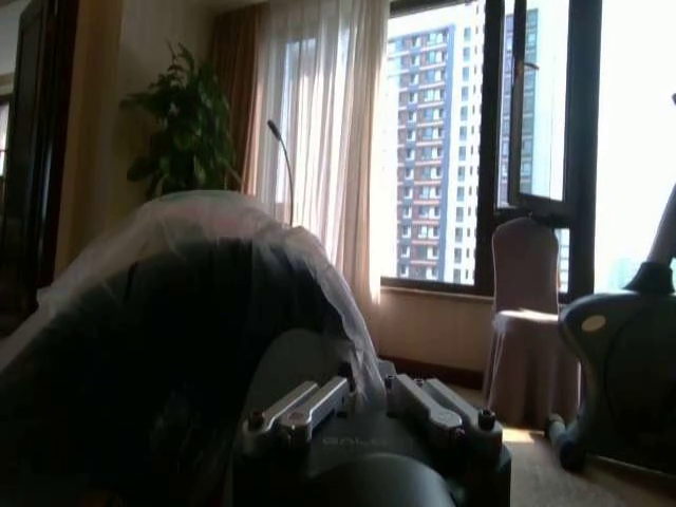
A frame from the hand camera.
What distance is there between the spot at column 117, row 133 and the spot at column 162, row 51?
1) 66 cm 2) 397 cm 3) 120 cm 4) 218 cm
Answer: 1) 66 cm
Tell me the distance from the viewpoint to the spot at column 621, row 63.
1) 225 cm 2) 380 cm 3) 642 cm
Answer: 1) 225 cm
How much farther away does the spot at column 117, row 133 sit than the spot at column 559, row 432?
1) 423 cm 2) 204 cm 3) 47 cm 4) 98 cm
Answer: 4) 98 cm
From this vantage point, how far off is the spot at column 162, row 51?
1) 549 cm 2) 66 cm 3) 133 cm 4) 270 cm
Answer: 4) 270 cm
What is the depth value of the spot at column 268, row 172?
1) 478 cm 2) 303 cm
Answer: 2) 303 cm
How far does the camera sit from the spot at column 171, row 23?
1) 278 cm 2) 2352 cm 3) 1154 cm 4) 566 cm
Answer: 1) 278 cm
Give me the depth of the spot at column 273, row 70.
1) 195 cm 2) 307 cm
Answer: 2) 307 cm
